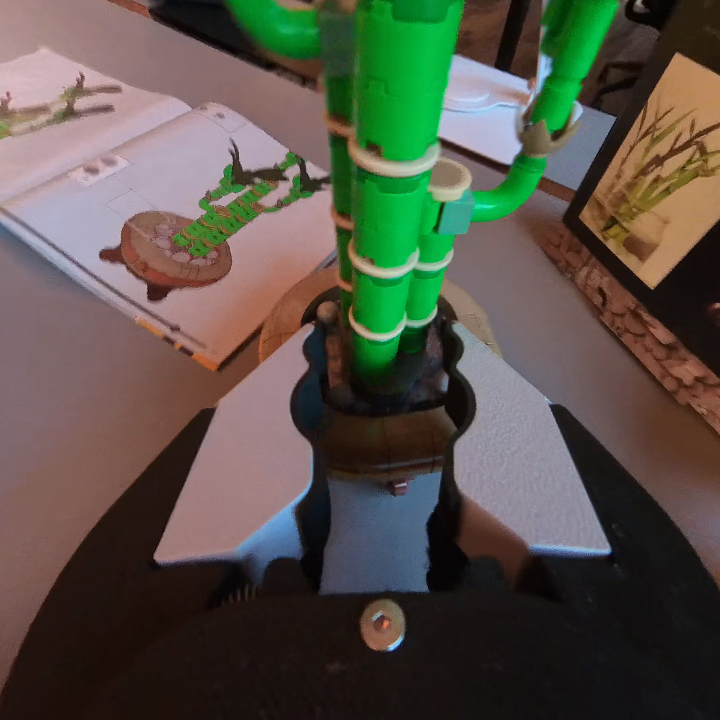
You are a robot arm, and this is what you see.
<question>Which is the far one, the stalks seen at (398, 204) or the pot seen at (382, 444)?</question>
<answer>The pot.</answer>
<question>The spot at (642, 299) vs the spot at (310, 260), which is nearer the lens?</question>
<answer>The spot at (642, 299).</answer>
<question>Could you check which is nearer to the camera, the open instruction booklet seen at (129, 194) or the spot at (375, 51)?</question>
<answer>The spot at (375, 51).</answer>
<question>Tell me which of the spot at (123, 276) and the spot at (48, 143) is more distant from the lens.</question>
<answer>The spot at (48, 143).</answer>
<question>Measure how far the open instruction booklet seen at (129, 194) and the stalks seen at (398, 204) are from each other.</question>
<answer>24.8 cm.</answer>
<question>Is the spot at (139, 187) less than 10 cm from the camera?</question>
<answer>No.</answer>
<question>So how far away from us is the spot at (276, 208) in this picture?</question>
<answer>27.6 cm.</answer>
